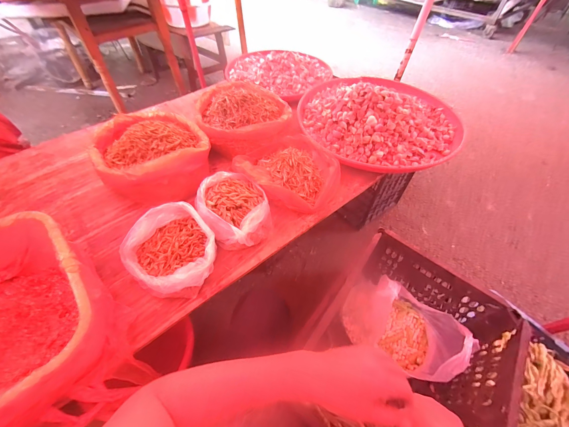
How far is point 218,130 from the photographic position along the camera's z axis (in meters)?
0.790

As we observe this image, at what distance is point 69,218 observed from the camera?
700 mm

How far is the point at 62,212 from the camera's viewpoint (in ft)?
2.336

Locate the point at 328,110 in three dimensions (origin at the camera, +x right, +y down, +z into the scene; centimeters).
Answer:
(16.2, -38.0, 91.5)

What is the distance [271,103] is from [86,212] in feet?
2.223

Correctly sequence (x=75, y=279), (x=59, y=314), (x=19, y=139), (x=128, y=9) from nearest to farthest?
1. (x=75, y=279)
2. (x=59, y=314)
3. (x=19, y=139)
4. (x=128, y=9)

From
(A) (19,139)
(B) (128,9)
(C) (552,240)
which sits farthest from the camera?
(B) (128,9)

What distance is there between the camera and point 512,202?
134.0cm

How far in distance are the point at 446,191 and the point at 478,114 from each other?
88.7 cm

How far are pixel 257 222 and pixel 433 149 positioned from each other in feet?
2.226

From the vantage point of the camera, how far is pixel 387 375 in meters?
0.296

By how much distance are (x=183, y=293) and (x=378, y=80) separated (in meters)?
1.187

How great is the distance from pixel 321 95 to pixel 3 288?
1121 millimetres

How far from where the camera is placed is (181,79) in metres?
1.841

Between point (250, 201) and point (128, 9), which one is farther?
point (128, 9)

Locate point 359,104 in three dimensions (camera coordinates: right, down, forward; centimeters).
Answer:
(25.8, -37.5, 85.3)

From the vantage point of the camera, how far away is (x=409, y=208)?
1.309 m

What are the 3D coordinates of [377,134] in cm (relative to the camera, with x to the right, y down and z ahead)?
(30.6, -26.1, 82.5)

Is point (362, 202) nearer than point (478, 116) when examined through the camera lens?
Yes

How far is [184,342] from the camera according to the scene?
0.682m

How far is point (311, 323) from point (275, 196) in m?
0.363

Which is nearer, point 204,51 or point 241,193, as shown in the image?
point 241,193

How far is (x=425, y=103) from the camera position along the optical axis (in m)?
1.021
